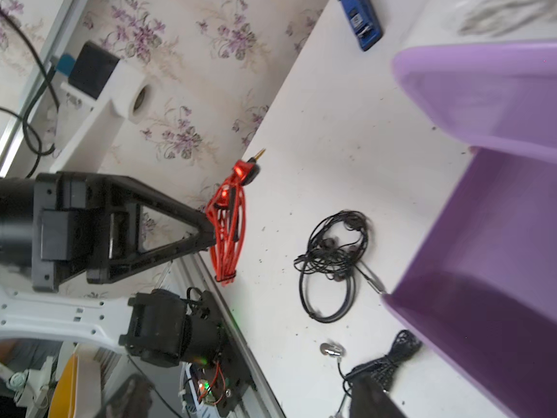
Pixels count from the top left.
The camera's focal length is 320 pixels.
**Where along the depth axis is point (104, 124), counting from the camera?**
8.0 in

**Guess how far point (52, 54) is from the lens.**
19.9 in

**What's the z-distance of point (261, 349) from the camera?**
17.5 in

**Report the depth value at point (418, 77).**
5.6 in

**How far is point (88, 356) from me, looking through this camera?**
32.6 in

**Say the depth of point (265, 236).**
21.1 in

